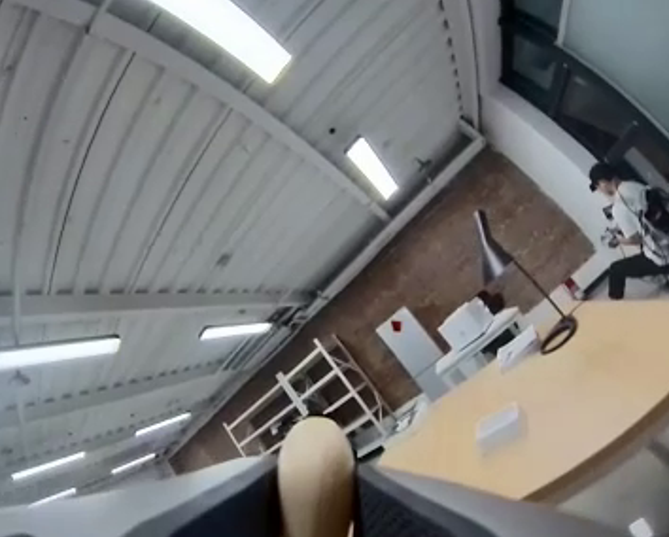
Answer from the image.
[request] How far is pixel 154,191 from me, looking through this camera in centimetres? Just the number.
[reply] 185
[request] Of pixel 195,309 and pixel 252,418, which lies nearer to the camera?
[reply] pixel 195,309
[request] Verify: pixel 375,384 has smaller depth from the camera than pixel 412,106. (Y/N)
[reply] N.
[request] How far is pixel 231,254 away from pixel 252,418 in centimetres? Just the number.
[reply] 387
[request] Camera distance of pixel 325,186 in centimetres? Just the number.
[reply] 314
[request] So how far away from us is pixel 231,254 in this picture in centimetres? Just the number.
[reply] 296
